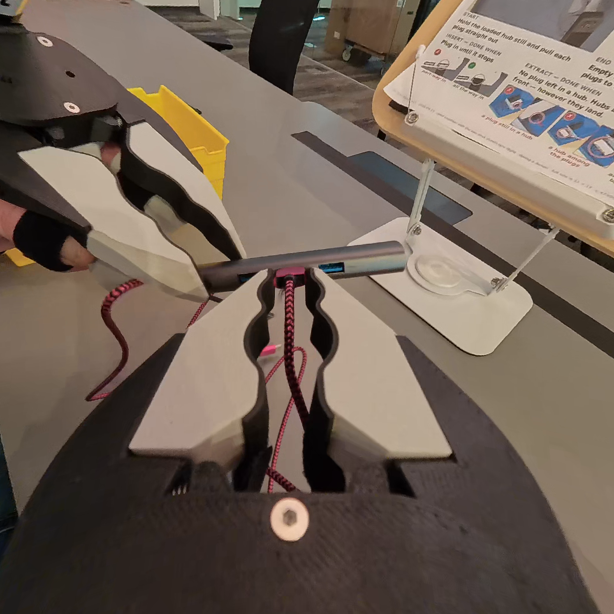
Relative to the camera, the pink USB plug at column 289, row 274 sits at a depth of 14 cm.
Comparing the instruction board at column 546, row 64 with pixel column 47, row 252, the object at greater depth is the instruction board at column 546, row 64.
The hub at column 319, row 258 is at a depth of 16 cm.
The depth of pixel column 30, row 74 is 13 cm.
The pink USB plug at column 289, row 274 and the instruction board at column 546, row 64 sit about 34 cm from each other.
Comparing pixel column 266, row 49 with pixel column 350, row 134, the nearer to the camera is pixel column 350, row 134.
